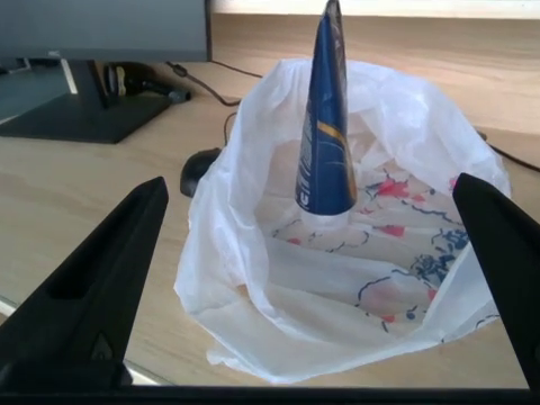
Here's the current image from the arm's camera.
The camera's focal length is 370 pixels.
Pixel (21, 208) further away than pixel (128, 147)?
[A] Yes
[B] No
[B] No
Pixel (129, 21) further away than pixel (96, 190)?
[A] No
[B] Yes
[B] Yes
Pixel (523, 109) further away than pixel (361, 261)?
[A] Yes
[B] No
[A] Yes
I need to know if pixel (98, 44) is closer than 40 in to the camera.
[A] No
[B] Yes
[B] Yes
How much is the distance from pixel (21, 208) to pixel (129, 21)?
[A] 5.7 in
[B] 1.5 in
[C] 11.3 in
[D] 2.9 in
[C] 11.3 in
